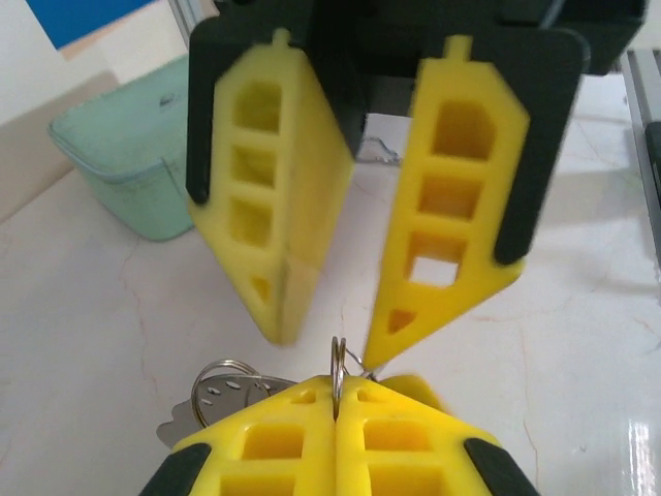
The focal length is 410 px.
### what depth is the point at (288, 314) at
About 94 mm

### From where this photo was taken, how far away is the point at (305, 399)?
About 81 mm

### Need the farther of the point at (104, 127) and the point at (328, 223) from the camera.
The point at (104, 127)

### I want to know how far the point at (595, 132) is from the camera.
About 446 mm

### How much depth separates the point at (461, 390) from the point at (142, 169)?
About 108 mm

### Checking: how far is the point at (305, 399) from the point at (461, 390)?
About 219 mm

